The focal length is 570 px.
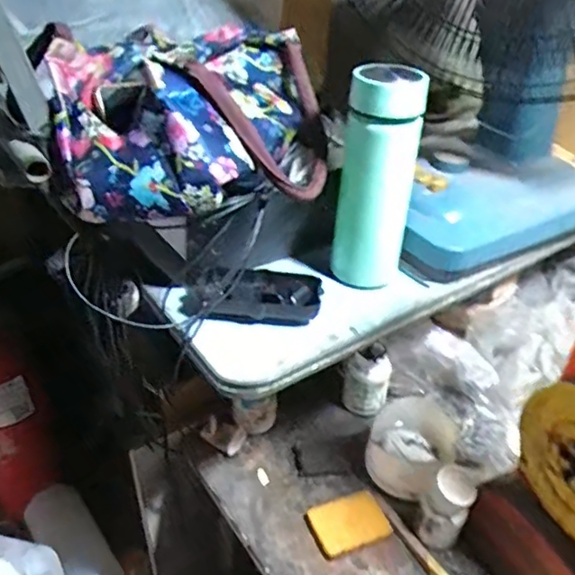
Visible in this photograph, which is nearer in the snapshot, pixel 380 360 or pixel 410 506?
pixel 410 506

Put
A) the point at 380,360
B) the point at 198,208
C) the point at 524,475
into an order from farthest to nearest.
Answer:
the point at 380,360 > the point at 524,475 > the point at 198,208

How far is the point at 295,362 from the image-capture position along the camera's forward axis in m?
0.485

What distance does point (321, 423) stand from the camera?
663mm

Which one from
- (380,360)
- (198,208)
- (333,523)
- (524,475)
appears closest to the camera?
(198,208)

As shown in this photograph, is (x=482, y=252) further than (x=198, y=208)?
Yes

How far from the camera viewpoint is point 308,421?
665 mm

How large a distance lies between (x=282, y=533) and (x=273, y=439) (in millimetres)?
108

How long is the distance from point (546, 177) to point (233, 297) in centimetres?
41.1

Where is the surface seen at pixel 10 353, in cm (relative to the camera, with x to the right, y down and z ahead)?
(-37.7, 9.0, 77.6)

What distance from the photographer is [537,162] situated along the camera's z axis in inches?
26.67

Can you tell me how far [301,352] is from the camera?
493 mm

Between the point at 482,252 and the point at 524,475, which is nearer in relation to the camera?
the point at 524,475

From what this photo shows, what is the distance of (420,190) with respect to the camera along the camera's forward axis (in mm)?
605

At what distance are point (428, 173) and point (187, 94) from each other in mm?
302

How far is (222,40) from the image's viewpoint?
488mm

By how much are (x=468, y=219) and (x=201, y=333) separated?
300 millimetres

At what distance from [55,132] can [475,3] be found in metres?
0.634

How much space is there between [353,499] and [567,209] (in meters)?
0.381

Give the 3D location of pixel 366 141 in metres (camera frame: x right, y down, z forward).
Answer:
(0.068, -0.125, 0.489)

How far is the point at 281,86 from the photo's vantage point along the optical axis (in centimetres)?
53.9

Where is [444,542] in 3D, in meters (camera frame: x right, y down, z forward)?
(0.148, 0.239, 0.537)

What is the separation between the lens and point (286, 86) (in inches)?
21.23
